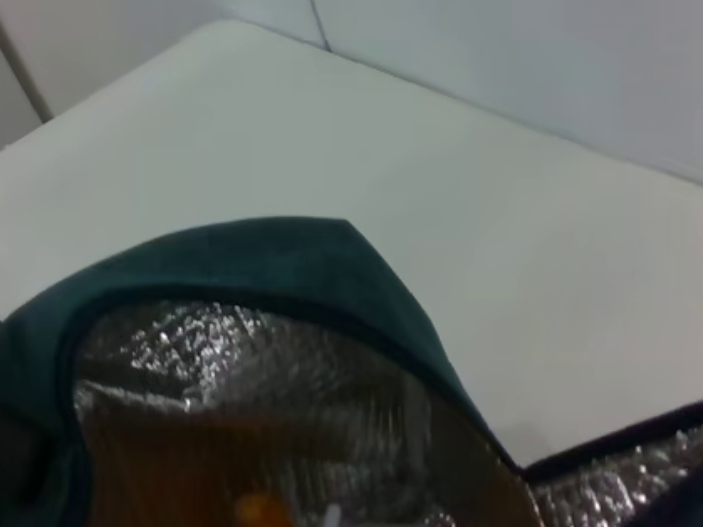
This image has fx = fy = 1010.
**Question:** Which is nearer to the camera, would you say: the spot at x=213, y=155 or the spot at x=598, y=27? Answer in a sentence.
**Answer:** Between the spot at x=213, y=155 and the spot at x=598, y=27, the one closer to the camera is the spot at x=598, y=27.

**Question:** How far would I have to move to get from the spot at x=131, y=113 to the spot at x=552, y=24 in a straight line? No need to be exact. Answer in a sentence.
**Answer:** The actual distance between the spot at x=131, y=113 and the spot at x=552, y=24 is close to 0.36 metres.

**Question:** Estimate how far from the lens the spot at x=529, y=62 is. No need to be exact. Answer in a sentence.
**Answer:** The z-distance from the camera to the spot at x=529, y=62 is 0.54 metres.

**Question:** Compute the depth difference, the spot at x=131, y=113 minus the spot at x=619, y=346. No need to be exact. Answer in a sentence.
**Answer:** How much farther the spot at x=131, y=113 is than the spot at x=619, y=346 from the camera: 0.30 metres.

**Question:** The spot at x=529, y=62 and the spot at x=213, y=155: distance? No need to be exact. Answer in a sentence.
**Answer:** The estimated distance from the spot at x=213, y=155 to the spot at x=529, y=62 is 0.23 metres.

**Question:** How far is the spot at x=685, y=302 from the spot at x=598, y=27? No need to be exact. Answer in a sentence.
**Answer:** The distance of the spot at x=685, y=302 from the spot at x=598, y=27 is about 0.13 metres.

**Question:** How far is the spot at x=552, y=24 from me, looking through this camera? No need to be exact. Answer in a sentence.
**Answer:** The distance between the lens and the spot at x=552, y=24 is 0.50 metres.

